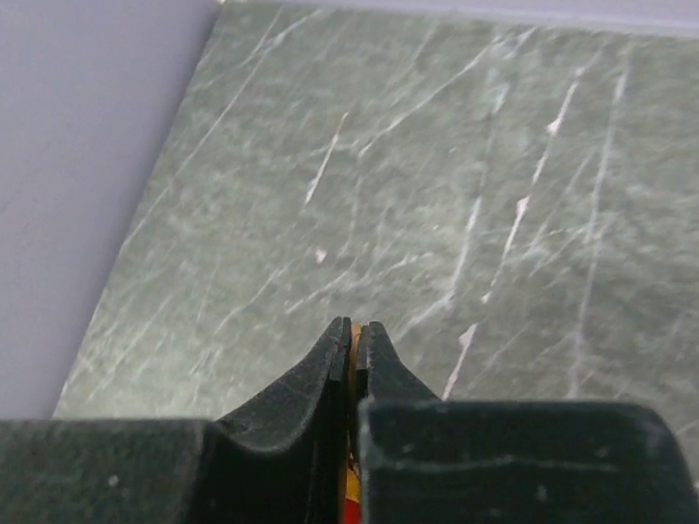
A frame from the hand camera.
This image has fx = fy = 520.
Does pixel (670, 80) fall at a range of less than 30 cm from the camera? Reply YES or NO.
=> NO
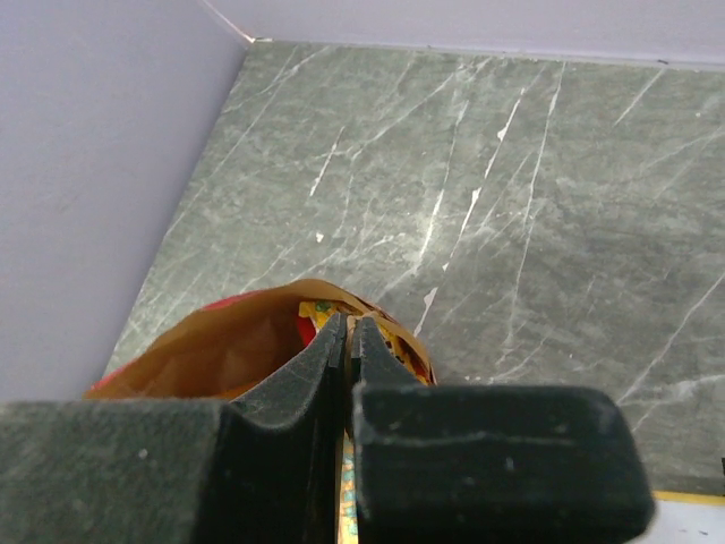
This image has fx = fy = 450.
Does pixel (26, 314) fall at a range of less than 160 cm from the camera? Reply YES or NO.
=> YES
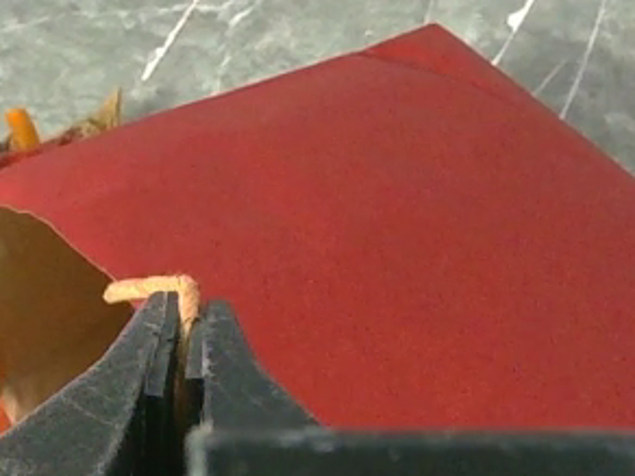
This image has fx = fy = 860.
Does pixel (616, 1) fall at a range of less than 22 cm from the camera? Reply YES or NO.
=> NO
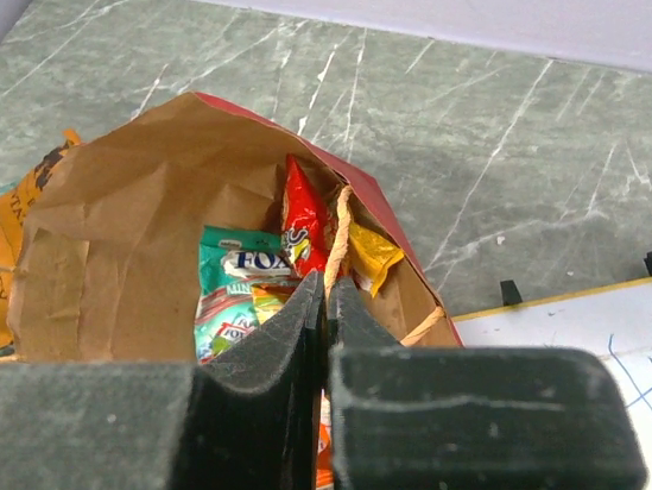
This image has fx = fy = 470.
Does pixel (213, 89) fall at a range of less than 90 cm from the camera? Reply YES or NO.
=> YES
